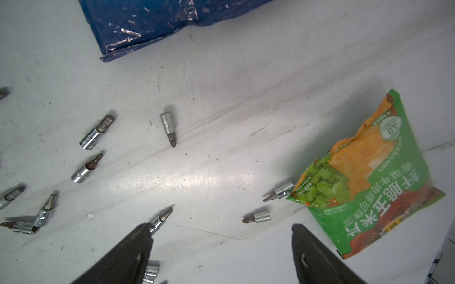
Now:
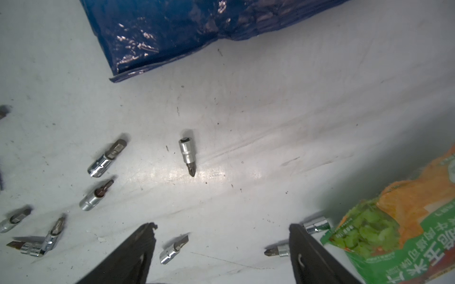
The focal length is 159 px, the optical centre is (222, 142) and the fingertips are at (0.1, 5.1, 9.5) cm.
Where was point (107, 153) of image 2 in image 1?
[97, 127]
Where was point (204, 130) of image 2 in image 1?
[182, 105]
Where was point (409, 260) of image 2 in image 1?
[361, 211]
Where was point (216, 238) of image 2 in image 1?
[198, 209]
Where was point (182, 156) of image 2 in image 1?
[164, 128]
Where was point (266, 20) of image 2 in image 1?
[223, 10]
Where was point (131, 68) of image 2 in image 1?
[118, 49]
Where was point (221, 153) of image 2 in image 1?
[198, 126]
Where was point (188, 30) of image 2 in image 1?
[163, 18]
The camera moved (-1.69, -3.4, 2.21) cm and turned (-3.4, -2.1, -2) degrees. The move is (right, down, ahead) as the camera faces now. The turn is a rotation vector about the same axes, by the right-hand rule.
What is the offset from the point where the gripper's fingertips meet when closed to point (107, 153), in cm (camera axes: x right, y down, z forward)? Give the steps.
Same point in image 1: (97, 127)
Lens distortion: small
Without the rotation = (97, 127) rotated by (3.4, 2.1, 2) degrees = (106, 114)
Shift in y = 114 - 153 = -39 px
Pixels from centre = 114 - 142 = -28 px
Depth = (focal length * move down - pixels from centre * move ahead) / shift = (159 * (-3.4) - (-28) * 2.21) / (-39) = (-540.6 - (-61.88)) / (-39) = -478.72 / (-39) = 12.3 cm
Right of the camera = (x - centre x) * depth / focal length = (107 - 222) * 12.3 / 159 = -8.9 cm
Down from the camera = (y - centre y) * depth / focal length = (153 - 142) * 12.3 / 159 = 0.9 cm
From the fingertips = (right, down, depth) - fingertips = (-8.9, 0.9, 12.3) - (0.1, 5.1, 9.5) = (-9.0, -4.2, 2.8) cm
Between the fingers? no
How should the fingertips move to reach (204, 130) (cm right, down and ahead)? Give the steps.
Same point in image 1: (182, 105)
Lens distortion: small
Without the rotation = (182, 105) rotated by (3.4, 2.1, 2) degrees = (189, 94)
Shift in y = 94 - 130 = -36 px
Pixels from centre = 94 - 142 = -48 px
Depth = (focal length * move down - pixels from centre * move ahead) / shift = (159 * (-3.4) - (-48) * 2.21) / (-36) = (-540.6 - (-106.08)) / (-36) = -434.52 / (-36) = 12.1 cm
Right of the camera = (x - centre x) * depth / focal length = (204 - 222) * 12.1 / 159 = -1.4 cm
Down from the camera = (y - centre y) * depth / focal length = (130 - 142) * 12.1 / 159 = -0.9 cm
From the fingertips = (right, down, depth) - fingertips = (-1.4, -0.9, 12.1) - (0.1, 5.1, 9.5) = (-1.5, -6.0, 2.6) cm
Between the fingers? no
